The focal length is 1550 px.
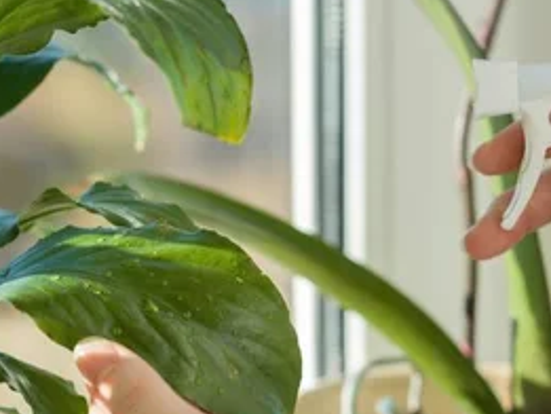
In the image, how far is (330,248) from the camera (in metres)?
0.78

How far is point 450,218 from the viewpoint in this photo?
109 centimetres

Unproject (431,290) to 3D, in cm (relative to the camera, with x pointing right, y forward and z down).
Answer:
(11, 110, 6)

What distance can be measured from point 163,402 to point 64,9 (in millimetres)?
134

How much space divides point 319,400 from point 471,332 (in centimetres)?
10

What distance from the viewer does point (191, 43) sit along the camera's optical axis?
1.59 ft

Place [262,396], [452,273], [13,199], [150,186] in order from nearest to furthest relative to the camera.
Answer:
1. [262,396]
2. [150,186]
3. [13,199]
4. [452,273]

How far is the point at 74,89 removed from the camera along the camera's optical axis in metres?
0.94

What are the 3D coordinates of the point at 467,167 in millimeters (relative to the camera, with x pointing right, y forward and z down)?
(114, 928, -23)

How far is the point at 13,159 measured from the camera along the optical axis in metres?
0.93

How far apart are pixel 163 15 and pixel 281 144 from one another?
0.57 meters

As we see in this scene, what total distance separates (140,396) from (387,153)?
2.00 feet

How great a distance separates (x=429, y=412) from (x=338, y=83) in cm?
24

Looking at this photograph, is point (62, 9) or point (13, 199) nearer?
point (62, 9)

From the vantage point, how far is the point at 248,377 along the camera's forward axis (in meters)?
0.48

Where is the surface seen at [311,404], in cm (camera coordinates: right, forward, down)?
(2, 91, 12)

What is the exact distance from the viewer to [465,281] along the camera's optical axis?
1040 millimetres

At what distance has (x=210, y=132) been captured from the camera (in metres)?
0.49

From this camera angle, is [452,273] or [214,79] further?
[452,273]

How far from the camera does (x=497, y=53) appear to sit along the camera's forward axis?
1.09 m

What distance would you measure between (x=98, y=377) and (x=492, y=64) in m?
0.24

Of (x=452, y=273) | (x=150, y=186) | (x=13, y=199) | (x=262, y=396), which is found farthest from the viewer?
(x=452, y=273)

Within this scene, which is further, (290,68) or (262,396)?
(290,68)
